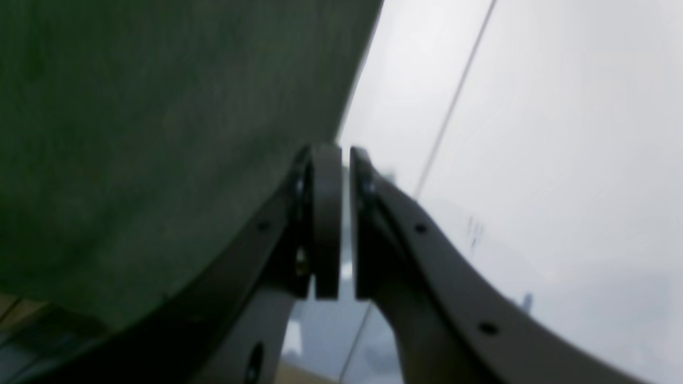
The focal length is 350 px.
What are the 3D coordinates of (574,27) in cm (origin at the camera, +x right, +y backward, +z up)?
(10.1, -15.4, 7.1)

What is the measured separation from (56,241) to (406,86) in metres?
0.223

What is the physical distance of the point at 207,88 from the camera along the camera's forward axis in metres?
0.180

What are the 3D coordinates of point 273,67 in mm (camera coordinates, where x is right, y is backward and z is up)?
(-33, -173, 61)

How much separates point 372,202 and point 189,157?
13.6 cm

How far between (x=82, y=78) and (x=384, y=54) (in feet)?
0.529

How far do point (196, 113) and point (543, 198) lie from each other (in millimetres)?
180

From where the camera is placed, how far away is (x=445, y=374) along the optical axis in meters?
0.059

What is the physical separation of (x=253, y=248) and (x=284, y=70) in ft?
0.400

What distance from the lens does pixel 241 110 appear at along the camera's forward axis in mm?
180

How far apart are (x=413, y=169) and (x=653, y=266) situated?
0.418 feet

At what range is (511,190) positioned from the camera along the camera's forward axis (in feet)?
0.567

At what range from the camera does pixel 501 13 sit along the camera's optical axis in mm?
156

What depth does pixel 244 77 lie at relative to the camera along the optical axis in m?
0.176

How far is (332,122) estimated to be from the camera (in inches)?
6.94

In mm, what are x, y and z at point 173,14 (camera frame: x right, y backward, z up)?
(-82, -173, 86)

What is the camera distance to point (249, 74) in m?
0.175

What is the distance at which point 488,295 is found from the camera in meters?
0.062
